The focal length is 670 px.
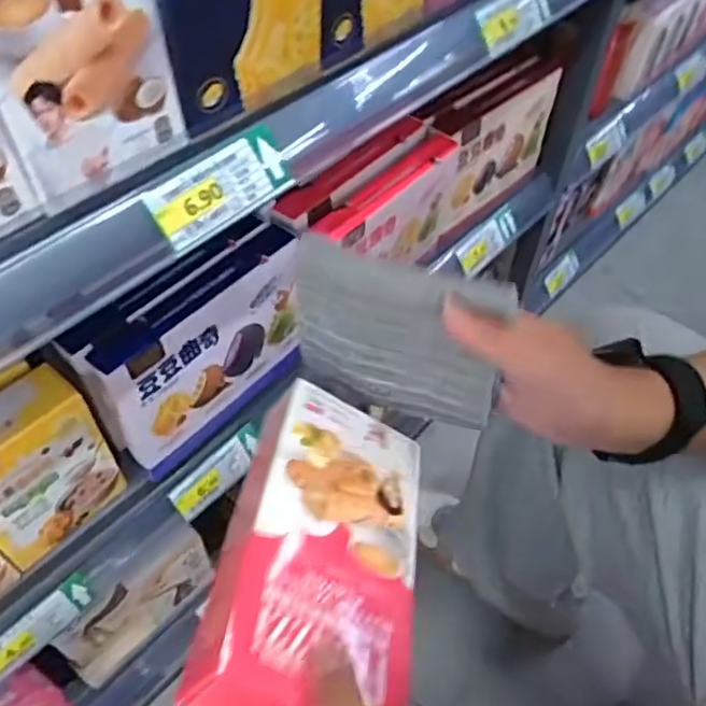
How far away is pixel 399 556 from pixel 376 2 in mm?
343

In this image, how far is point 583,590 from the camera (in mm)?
764

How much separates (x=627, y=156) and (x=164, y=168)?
3.180ft

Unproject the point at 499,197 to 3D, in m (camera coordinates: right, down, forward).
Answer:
(0.168, -0.178, 0.768)

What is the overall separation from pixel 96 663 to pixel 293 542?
49.9cm

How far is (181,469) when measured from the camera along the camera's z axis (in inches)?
22.22

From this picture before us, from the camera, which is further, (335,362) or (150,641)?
(150,641)

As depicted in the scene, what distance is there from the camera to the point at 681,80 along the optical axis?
1013 millimetres

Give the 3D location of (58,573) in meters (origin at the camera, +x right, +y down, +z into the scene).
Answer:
(-0.224, 0.168, 0.511)

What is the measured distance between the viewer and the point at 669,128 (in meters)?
1.21

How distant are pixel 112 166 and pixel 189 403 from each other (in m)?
0.22

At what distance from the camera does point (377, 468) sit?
0.39 meters

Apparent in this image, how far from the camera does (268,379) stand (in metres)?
0.59

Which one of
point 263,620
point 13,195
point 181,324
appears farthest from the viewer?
point 181,324

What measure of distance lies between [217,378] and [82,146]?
9.56 inches

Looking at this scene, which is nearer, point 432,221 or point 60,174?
point 60,174

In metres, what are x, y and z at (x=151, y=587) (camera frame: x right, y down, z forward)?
(-0.195, 0.227, 0.649)

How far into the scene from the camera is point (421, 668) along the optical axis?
83.1 cm

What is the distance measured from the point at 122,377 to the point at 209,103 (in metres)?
0.19

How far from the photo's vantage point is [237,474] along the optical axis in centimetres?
59.4

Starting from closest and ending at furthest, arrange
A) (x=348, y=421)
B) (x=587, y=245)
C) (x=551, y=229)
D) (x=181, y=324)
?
(x=348, y=421) < (x=181, y=324) < (x=551, y=229) < (x=587, y=245)

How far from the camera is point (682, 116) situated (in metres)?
1.23

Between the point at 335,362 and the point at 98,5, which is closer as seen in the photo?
the point at 98,5
